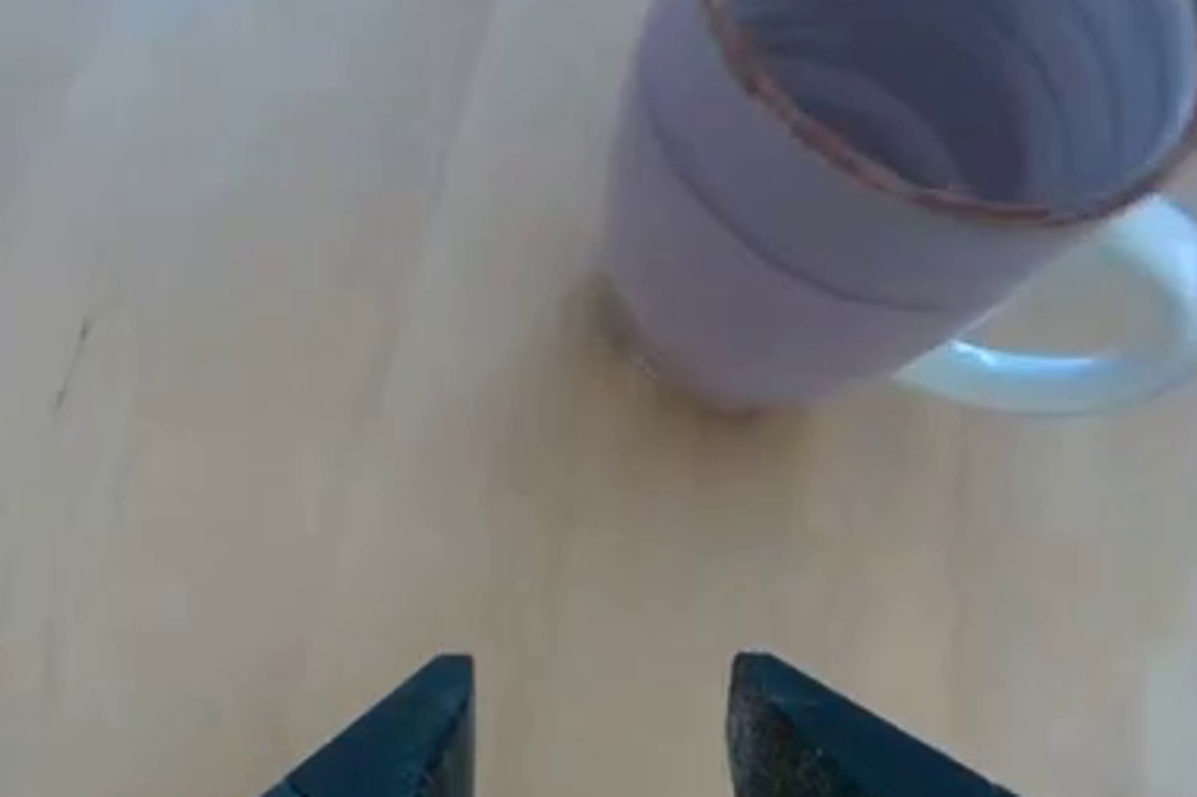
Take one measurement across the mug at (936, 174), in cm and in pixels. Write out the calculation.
Physical size: about 9.1 cm
Edge pixels: (612, 174), (1170, 174)
Size in pixels = 1170 - 612 = 558 px
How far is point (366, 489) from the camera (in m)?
0.22
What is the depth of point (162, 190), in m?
0.24
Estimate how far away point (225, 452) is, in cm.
22.0
